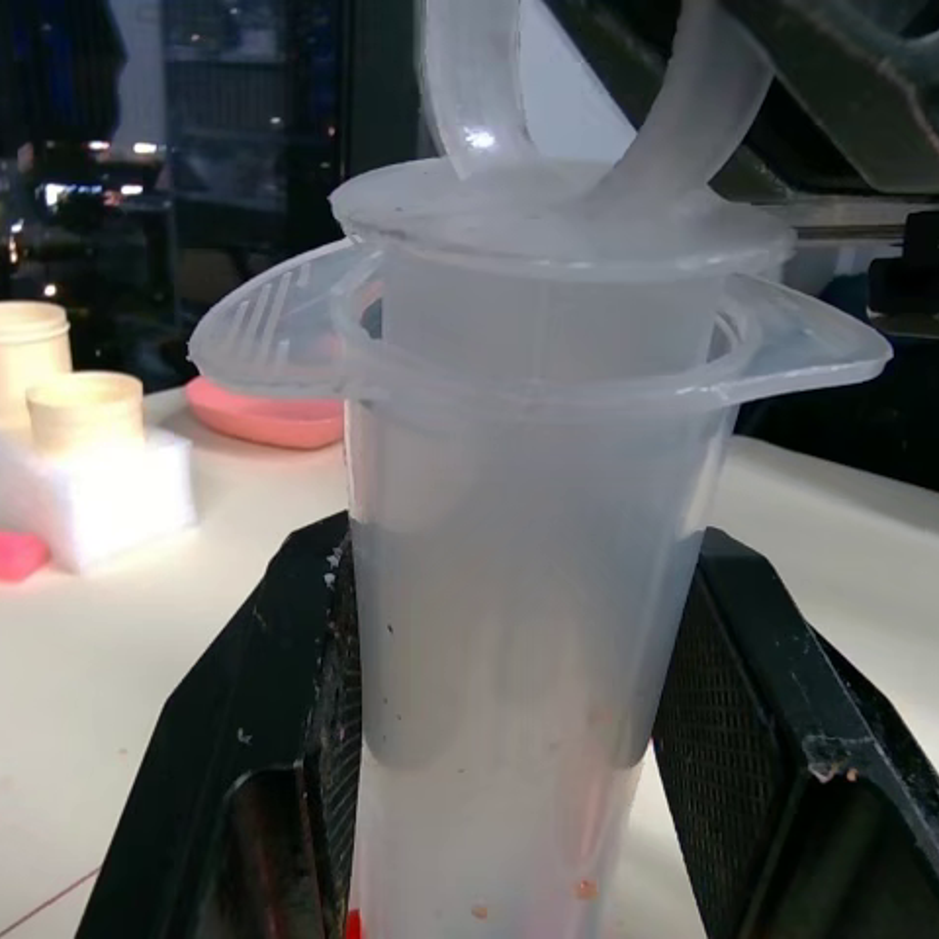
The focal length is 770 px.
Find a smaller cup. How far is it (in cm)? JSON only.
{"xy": [83, 409], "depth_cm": 40.3}
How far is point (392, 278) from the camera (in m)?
0.068
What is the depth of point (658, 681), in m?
0.081
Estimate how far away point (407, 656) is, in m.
0.078
